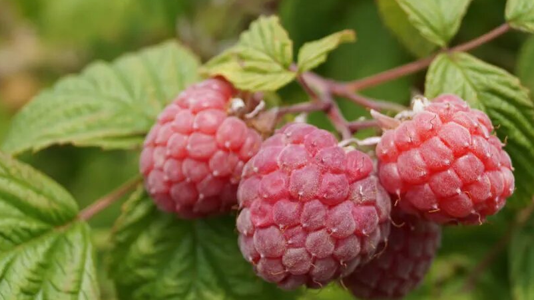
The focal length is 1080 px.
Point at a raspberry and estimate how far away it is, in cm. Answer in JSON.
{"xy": [310, 209], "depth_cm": 13.8}
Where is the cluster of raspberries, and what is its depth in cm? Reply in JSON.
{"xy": [328, 187], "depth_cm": 13.8}
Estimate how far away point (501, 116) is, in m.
0.150
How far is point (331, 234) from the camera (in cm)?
13.7
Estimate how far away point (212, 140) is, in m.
0.148
